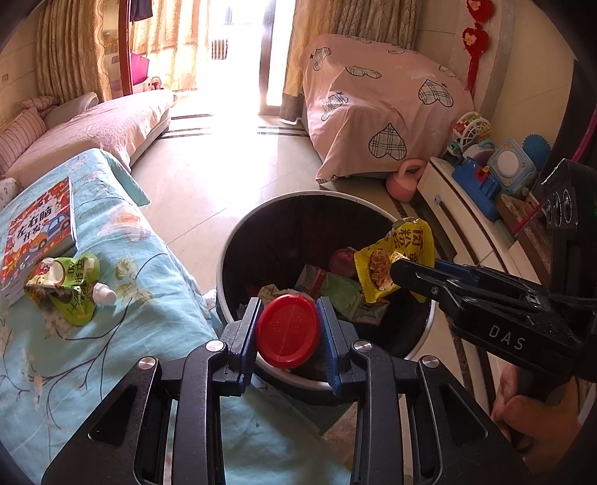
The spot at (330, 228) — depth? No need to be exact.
It's about 28 centimeters away.
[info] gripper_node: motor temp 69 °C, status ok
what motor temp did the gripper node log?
it logged a motor temp of 69 °C.
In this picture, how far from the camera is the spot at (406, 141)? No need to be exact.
Depth: 92 centimeters.
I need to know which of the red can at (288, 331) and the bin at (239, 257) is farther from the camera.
Looks like the bin.
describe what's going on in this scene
a gripper is holding a round red object over a dark round bin, while a second gripper on the right, held by a hand, has a yellow packet. there's a blue floral cloth with a book and a green pouch on the left. behind that is a bright room with pink covers and patterned curtains.
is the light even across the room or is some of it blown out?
it's uneven, with the doorway at the back blown out to white by bright daylight.
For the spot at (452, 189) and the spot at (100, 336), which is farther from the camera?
That's the spot at (452, 189).
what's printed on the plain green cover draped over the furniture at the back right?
it's pink, not plain green, and has checked hearts on it.
